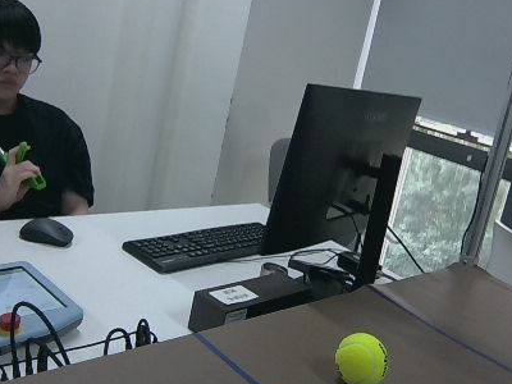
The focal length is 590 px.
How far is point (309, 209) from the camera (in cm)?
112.5
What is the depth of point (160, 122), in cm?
268.5
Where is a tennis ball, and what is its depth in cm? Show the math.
Location: (362, 361)
Endpoints: (336, 361), (387, 361)
Span in pixels = 387 - 336 = 51 px
Actual span ~ 6.4 cm
Distance = focal length * actual span / span in pixels = 590 * 6.4 / 51 = 74.0 cm
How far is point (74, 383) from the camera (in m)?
0.653
